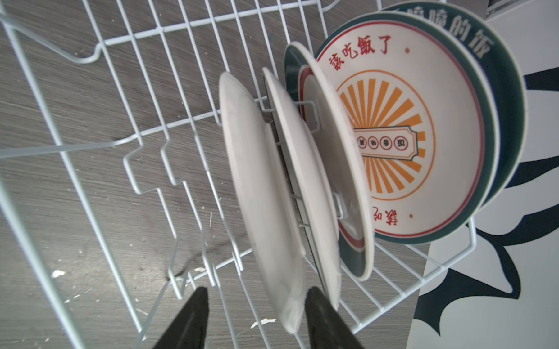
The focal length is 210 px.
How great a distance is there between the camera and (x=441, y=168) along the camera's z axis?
0.492 ft

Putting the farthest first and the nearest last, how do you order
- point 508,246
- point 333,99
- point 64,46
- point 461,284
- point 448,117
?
point 461,284
point 508,246
point 64,46
point 448,117
point 333,99

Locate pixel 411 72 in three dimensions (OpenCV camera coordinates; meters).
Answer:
(0.087, -0.064, 0.149)

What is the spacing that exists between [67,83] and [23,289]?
0.192m

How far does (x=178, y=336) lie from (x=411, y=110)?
181 mm

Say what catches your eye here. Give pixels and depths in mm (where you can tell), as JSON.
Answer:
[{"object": "orange sunburst plate", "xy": [394, 134], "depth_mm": 170}, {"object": "plain white-backed plate", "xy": [257, 189]}]

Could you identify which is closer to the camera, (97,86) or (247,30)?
(97,86)

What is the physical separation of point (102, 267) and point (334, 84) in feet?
0.940

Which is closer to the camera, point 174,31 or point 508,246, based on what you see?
point 174,31

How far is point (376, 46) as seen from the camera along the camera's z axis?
0.519ft

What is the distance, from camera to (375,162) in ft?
0.613

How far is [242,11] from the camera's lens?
8.96 inches

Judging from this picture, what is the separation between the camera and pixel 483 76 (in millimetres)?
124

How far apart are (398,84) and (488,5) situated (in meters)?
0.414

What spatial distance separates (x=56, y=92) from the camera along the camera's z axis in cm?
17.9

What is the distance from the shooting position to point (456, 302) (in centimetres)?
39.8

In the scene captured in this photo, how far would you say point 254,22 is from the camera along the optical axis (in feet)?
0.771

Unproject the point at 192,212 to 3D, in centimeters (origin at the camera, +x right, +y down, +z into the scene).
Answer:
(-10.1, 4.1, 23.0)
